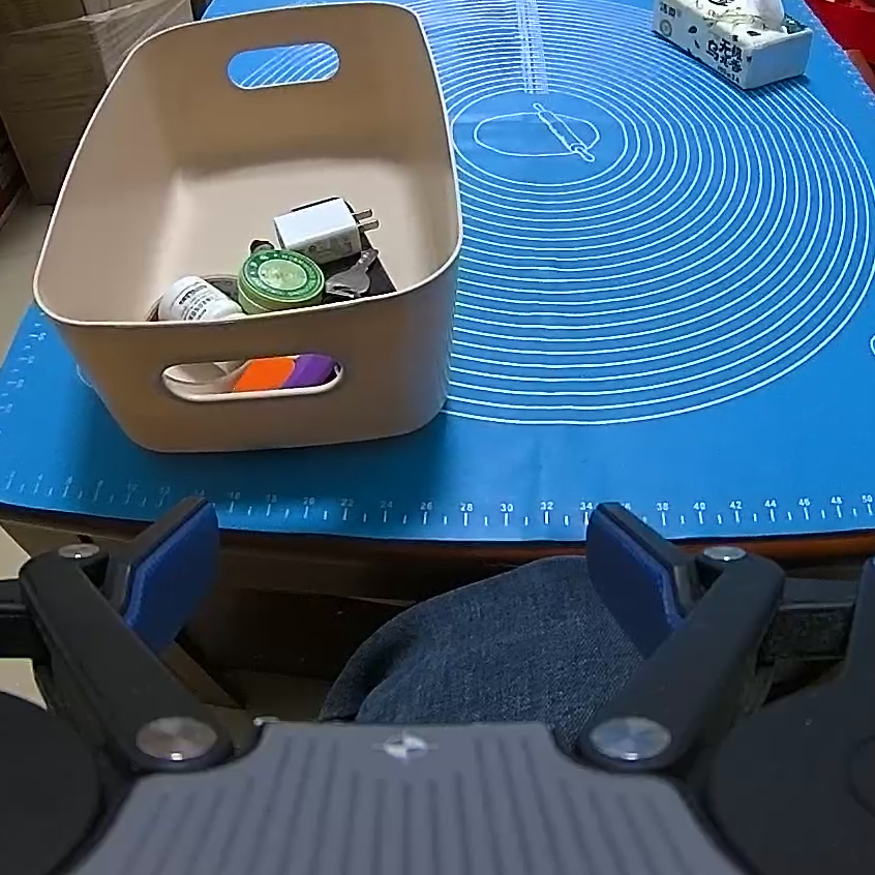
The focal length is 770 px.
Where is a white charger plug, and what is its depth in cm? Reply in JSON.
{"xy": [319, 234], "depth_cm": 46.3}
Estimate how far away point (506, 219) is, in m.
0.52
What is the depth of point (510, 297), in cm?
47.2
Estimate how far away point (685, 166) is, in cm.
55.7
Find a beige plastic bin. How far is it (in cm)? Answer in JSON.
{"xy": [158, 192], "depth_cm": 52.5}
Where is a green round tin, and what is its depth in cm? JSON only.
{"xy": [282, 282], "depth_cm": 43.2}
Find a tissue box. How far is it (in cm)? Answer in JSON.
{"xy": [732, 32], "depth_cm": 60.8}
